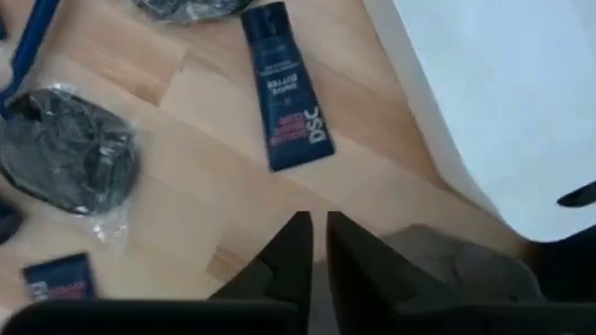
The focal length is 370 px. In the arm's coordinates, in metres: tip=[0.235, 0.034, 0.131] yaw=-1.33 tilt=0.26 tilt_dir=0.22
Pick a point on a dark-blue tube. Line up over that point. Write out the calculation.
Dark-blue tube: at (286, 86)
Spot straight below the gripper: (298, 169)
Error right in the picture ≈ -0.008 m
Error up in the picture ≈ 0.056 m
Picture right, in the arm's axes = (cos(yaw), sin(yaw)) = (cos(-1.33), sin(-1.33)) = (0.238, -0.971)
Picture up, in the arm's axes = (-sin(yaw), cos(yaw)) = (0.971, 0.238)
Move = error right · picture right + error up · picture up = -0.008 · (0.238, -0.971) + 0.056 · (0.971, 0.238) = (0.052, 0.021) m
Goal = tip + move = (0.235, 0.034) + (0.052, 0.021) = (0.287, 0.055) m
Distance to move = √(0.052² + 0.021²) = 0.056 m
Lined up to begin with (within 0.02 m)? 0.056 ≥ 0.02, so no
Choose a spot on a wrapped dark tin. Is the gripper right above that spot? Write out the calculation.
Wrapped dark tin: at (65, 148)
Spot straight below the gripper: (298, 169)
Error right in the picture ≈ -0.151 m
Error up in the picture ≈ 0.015 m
Picture right, in the arm's axes = (cos(yaw), sin(yaw)) = (cos(-1.33), sin(-1.33)) = (0.238, -0.971)
Picture up, in the arm's axes = (-sin(yaw), cos(yaw)) = (0.971, 0.238)
Move = error right · picture right + error up · picture up = -0.151 · (0.238, -0.971) + 0.015 · (0.971, 0.238) = (-0.021, 0.150) m
Goal = tip + move = (0.235, 0.034) + (-0.021, 0.150) = (0.214, 0.184) m
Distance to move = √((-0.021)² + 0.150²) = 0.151 m
Lined up (within 0.02 m)? 0.151 ≥ 0.02, so no
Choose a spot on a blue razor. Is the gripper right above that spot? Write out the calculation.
Blue razor: at (34, 32)
Spot straight below the gripper: (298, 169)
Error right in the picture ≈ -0.161 m
Error up in the picture ≈ 0.086 m
Picture right, in the arm's axes = (cos(yaw), sin(yaw)) = (cos(-1.33), sin(-1.33)) = (0.238, -0.971)
Picture up, in the arm's axes = (-sin(yaw), cos(yaw)) = (0.971, 0.238)
Move = error right · picture right + error up · picture up = -0.161 · (0.238, -0.971) + 0.086 · (0.971, 0.238) = (0.045, 0.177) m
Goal = tip + move = (0.235, 0.034) + (0.045, 0.177) = (0.280, 0.211) m
Distance to move = √(0.045² + 0.177²) = 0.183 m
Lined up (within 0.02 m)? 0.183 ≥ 0.02, so no
